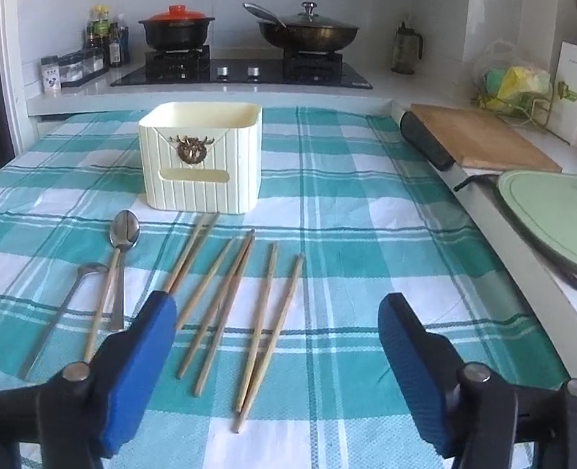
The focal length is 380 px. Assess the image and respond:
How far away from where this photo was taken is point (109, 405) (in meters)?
0.066

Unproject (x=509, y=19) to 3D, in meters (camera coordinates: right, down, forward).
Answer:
(0.660, -0.605, 0.824)

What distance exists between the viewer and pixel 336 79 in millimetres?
1032

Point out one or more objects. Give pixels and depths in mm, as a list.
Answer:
- stove [238, 72]: 1035 mm
- smaller spoon [57, 315]: 336 mm
- cream utensil box [201, 157]: 469 mm
- wooden cutting board [477, 139]: 607 mm
- large steel spoon [122, 245]: 434 mm
- teal checked tablecloth [342, 213]: 533 mm

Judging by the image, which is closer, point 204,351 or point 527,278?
point 204,351

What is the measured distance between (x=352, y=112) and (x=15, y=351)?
2.862 feet

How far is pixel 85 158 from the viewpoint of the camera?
0.657 m

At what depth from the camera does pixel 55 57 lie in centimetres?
86.0

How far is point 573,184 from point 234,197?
54.4 cm

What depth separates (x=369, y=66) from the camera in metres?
1.307

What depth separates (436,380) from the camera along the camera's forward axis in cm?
7.6

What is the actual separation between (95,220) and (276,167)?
0.317 meters

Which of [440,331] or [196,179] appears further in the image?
[196,179]

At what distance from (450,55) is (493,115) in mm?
330

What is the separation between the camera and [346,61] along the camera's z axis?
1368mm

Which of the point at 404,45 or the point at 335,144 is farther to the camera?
the point at 404,45

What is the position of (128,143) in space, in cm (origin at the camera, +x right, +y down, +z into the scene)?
(-33.5, -18.5, 71.8)

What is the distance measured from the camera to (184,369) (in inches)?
11.99
